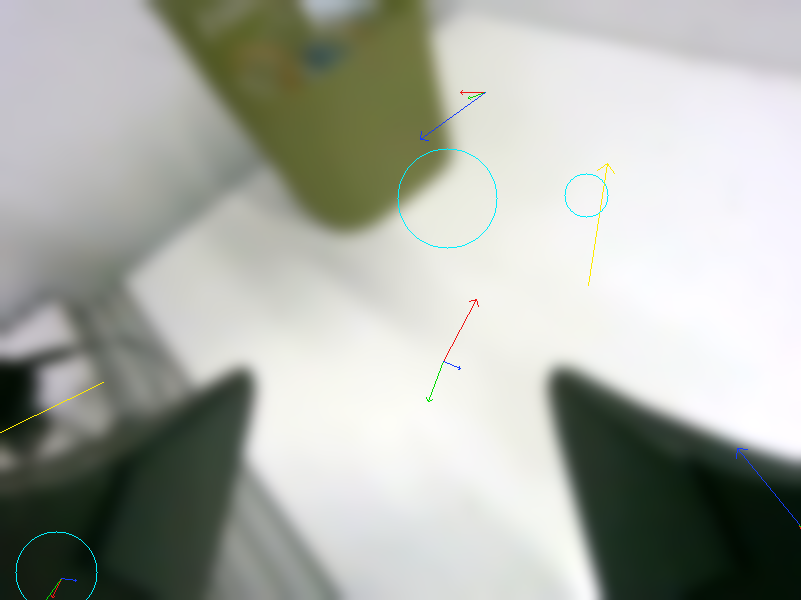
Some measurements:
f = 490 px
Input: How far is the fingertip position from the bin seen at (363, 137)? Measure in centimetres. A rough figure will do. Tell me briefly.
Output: About 41 centimeters.
